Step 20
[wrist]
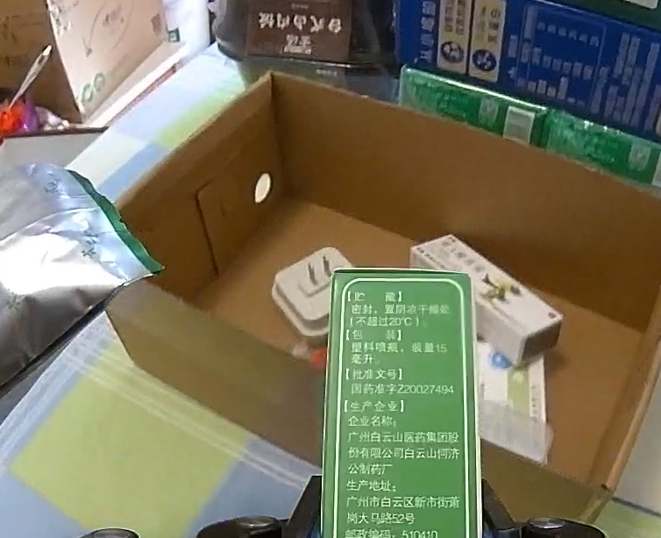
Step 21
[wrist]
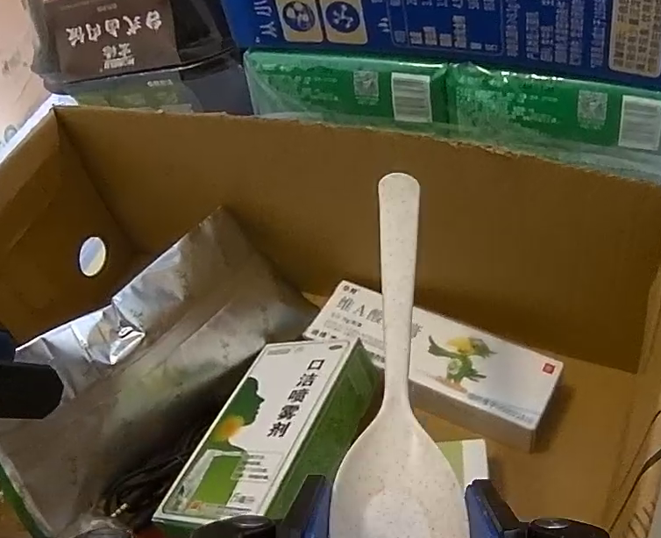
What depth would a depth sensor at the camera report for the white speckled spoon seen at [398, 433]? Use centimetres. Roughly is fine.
14 centimetres.

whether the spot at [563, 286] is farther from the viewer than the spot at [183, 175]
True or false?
False.

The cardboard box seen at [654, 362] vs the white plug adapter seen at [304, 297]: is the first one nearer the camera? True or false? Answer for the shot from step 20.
True.

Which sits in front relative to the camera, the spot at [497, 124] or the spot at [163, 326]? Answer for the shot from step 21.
The spot at [163, 326].

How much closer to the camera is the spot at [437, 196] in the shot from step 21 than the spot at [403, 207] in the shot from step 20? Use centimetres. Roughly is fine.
23 centimetres.

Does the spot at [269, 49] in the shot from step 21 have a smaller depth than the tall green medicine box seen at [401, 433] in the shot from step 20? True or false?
False.

